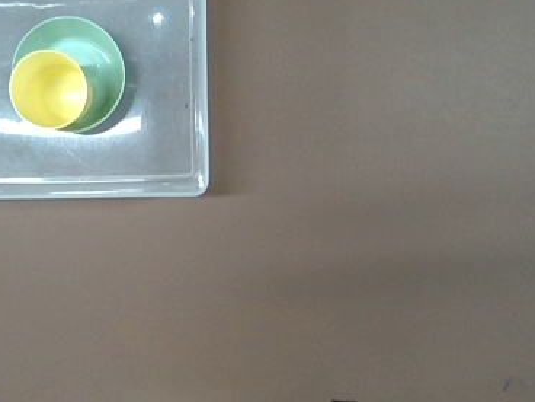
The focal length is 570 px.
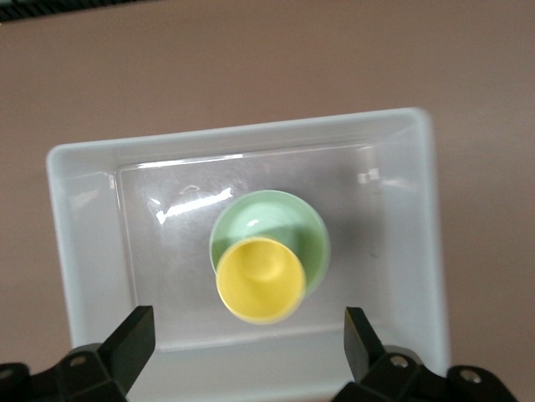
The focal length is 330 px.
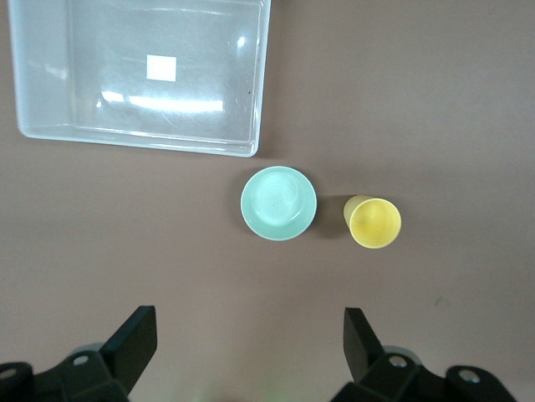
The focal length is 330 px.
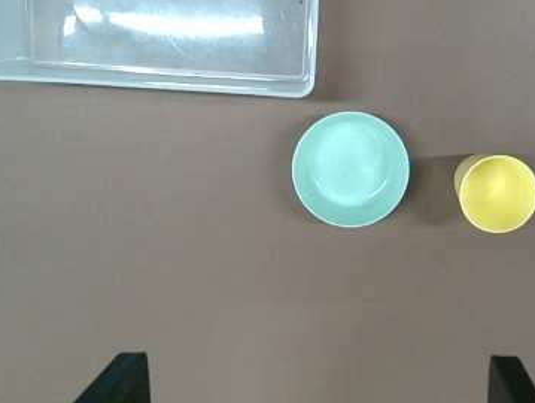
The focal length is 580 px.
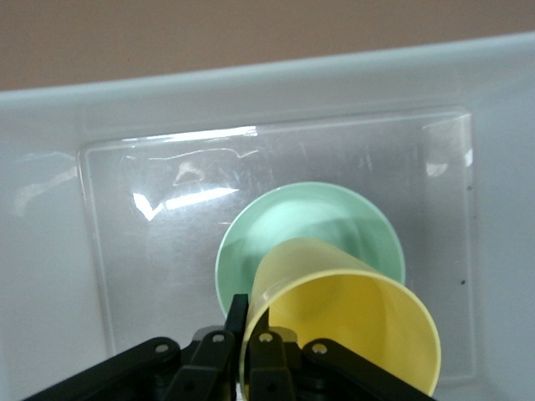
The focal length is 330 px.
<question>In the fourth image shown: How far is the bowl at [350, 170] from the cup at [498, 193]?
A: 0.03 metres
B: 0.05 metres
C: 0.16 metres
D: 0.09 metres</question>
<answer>C</answer>
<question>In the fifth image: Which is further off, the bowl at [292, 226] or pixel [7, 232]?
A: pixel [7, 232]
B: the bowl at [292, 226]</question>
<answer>B</answer>
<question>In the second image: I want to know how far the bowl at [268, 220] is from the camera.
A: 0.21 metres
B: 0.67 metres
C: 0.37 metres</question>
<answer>C</answer>
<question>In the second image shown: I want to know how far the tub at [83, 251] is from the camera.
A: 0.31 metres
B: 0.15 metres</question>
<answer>A</answer>
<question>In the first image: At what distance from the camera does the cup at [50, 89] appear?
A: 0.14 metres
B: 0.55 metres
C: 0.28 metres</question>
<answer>B</answer>
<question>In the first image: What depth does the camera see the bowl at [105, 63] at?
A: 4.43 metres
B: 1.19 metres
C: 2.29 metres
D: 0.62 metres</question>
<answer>D</answer>
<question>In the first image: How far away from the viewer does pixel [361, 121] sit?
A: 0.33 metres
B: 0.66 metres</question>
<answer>B</answer>
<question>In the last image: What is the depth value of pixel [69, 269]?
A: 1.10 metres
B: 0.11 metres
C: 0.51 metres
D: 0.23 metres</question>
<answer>D</answer>
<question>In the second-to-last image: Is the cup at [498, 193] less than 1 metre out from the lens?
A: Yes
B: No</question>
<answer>A</answer>
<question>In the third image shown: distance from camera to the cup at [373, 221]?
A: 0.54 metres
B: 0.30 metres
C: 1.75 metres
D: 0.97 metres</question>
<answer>A</answer>
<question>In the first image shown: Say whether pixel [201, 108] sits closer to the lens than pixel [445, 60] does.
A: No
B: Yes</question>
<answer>B</answer>
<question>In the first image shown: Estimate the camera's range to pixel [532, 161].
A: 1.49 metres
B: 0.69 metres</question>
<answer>B</answer>
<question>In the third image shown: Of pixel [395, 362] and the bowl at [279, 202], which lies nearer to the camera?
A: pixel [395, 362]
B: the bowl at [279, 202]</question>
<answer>A</answer>
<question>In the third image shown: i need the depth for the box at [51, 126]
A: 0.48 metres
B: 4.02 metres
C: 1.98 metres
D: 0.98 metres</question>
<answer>A</answer>
